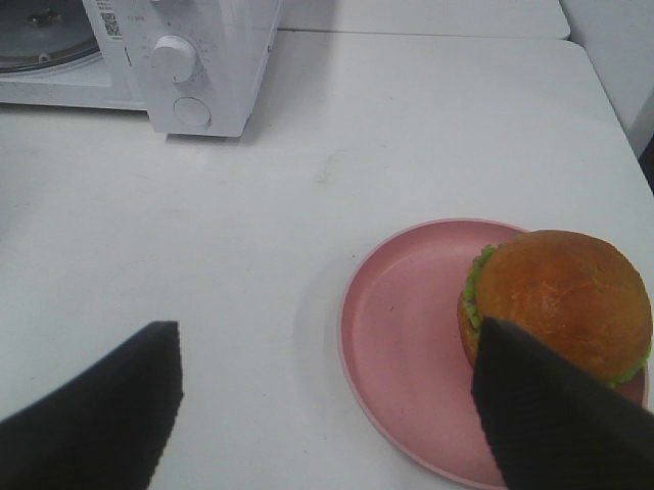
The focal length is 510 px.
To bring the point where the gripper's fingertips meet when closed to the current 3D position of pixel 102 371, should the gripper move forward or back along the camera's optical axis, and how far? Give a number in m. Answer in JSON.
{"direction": "back", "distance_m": 0.029}

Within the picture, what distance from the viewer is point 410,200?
486 millimetres

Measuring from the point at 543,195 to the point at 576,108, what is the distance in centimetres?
15.4

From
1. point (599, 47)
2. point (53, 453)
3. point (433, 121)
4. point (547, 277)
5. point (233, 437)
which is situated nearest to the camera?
point (53, 453)

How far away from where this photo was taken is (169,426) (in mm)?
113

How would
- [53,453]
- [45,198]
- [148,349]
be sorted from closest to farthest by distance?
[53,453], [148,349], [45,198]

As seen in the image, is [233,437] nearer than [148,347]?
No

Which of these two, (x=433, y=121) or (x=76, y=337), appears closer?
(x=76, y=337)

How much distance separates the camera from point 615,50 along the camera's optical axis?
0.593 m

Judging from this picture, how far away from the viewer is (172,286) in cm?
42.6

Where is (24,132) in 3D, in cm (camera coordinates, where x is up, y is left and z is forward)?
(10.1, 32.8, 55.7)

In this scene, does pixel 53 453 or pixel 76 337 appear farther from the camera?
pixel 76 337

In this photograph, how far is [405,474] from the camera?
32.9 cm

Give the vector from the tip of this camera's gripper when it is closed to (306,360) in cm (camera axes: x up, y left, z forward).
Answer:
(-7.0, 1.6, 26.1)

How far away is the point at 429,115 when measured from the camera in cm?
57.0

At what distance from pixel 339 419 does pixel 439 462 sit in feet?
0.233

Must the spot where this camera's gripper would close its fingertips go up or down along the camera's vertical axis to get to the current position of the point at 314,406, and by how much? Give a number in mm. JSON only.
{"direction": "down", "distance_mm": 96}

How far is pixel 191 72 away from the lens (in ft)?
1.487

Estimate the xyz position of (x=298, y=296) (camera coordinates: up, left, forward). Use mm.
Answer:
(-59, 24, 418)

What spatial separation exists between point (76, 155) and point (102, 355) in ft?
0.796

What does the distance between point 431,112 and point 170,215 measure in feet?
1.000

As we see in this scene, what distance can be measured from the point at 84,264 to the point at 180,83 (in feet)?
0.609

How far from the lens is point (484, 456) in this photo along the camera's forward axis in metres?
0.326

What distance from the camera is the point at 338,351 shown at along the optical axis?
1.254 feet

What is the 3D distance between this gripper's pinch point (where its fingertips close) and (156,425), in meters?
0.039

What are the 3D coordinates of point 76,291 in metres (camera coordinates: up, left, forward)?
(-0.055, 0.207, 0.424)

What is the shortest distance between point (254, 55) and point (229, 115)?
3.54 inches
